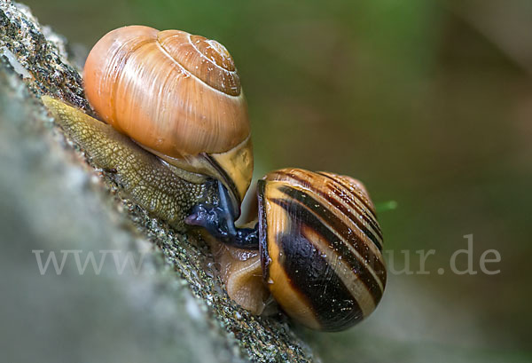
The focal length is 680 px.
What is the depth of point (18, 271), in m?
0.054
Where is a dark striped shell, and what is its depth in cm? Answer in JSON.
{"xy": [320, 247], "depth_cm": 7.5}
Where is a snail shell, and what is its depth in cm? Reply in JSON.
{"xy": [174, 100], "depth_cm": 7.5}
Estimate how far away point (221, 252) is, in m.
0.081
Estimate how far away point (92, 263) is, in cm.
5.6
